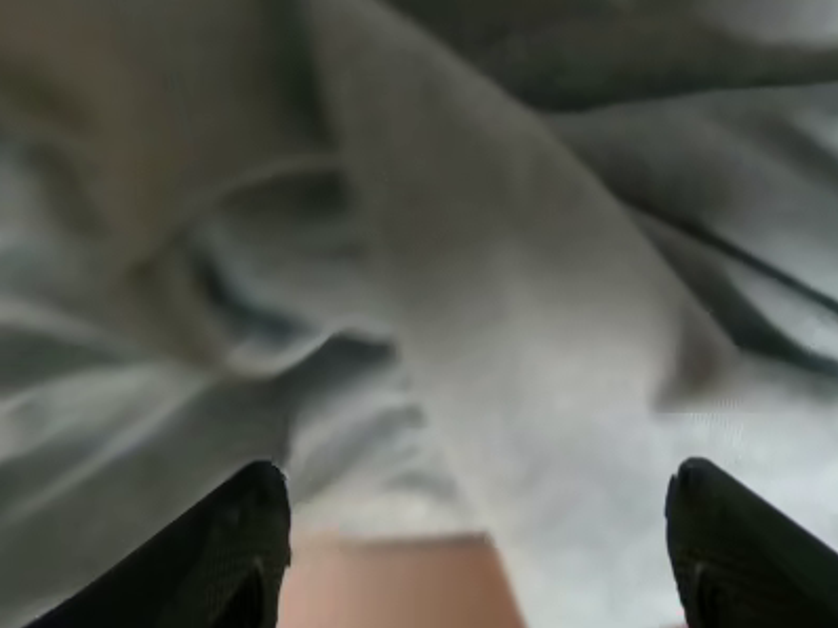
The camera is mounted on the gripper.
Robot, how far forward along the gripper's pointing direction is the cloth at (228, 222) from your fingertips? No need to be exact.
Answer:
Around 14 mm.
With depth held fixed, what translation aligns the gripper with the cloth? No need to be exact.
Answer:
Left 33 mm, then up 35 mm.
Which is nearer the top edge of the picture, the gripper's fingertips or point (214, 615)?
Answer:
The gripper's fingertips.
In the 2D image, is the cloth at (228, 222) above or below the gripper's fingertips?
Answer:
Above.
